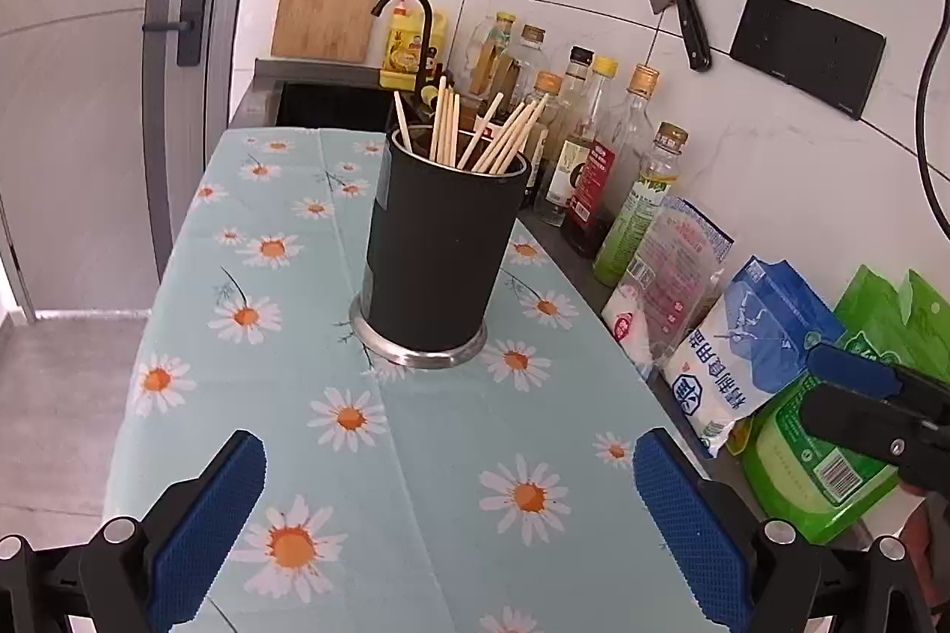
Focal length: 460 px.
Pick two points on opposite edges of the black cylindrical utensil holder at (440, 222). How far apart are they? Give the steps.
Physical span ~ 9.9 cm
Opposite edges: (369, 235), (499, 268)
Span in the image = sqrt((499 - 369)**2 + (268 - 235)**2) = 134 px
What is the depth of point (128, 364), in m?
1.269
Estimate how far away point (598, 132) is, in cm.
54.7
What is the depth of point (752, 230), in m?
0.398
